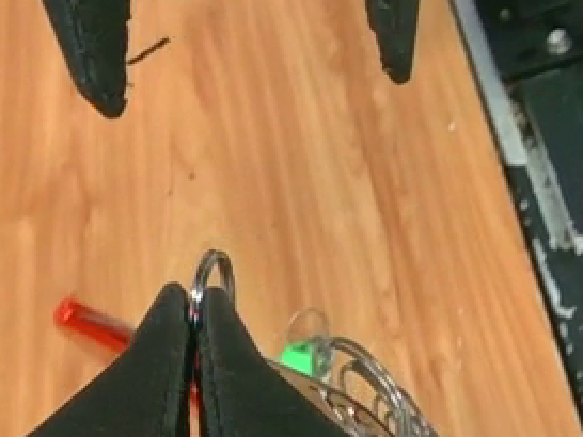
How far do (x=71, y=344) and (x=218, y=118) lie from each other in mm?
168

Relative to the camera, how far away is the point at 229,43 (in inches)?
23.98

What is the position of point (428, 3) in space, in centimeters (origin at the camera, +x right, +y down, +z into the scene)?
(8.3, -13.3, 57.5)

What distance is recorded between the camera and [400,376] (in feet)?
1.564

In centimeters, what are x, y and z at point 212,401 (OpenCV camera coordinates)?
(-0.9, 1.9, 9.7)

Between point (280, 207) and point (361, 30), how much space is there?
5.07 inches

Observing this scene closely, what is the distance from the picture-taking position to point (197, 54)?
61.4 cm

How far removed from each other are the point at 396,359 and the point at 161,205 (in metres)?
0.176

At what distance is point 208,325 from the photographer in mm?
124

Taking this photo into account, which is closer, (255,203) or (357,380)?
(357,380)

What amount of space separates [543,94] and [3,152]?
354 millimetres

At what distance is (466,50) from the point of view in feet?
1.822

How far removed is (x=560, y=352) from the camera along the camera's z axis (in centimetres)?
46.6

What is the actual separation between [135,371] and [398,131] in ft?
1.475

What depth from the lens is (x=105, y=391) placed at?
9.9cm

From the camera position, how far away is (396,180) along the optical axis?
0.527 meters

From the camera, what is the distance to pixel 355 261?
512 millimetres

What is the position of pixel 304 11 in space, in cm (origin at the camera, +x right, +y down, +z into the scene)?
(0.7, -13.6, 60.4)

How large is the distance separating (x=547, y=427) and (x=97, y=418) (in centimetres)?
38.9
